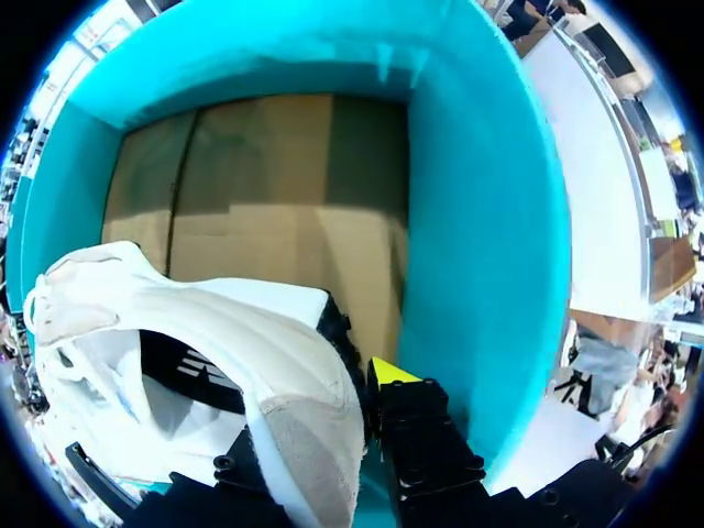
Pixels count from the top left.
camera to pixel column 234, row 234 distance pls
Answer: Pixel column 234, row 234 sits about 17.0 cm away.
What's the depth to pixel column 290, row 271?
Answer: Its depth is about 17.0 cm.
Quick check: how far is pixel column 217, row 127 from pixel column 290, row 271?
Answer: I'd say 16.3 cm.
Depth reading at pixel column 388, row 329?
Answer: 17.7 cm, roughly.
I'm checking: pixel column 217, row 127 further than 12 cm from the camera? Return a boolean.
Answer: true
how far away is pixel column 256, row 153 from the camera in this shot
Answer: It's about 17.0 cm away.
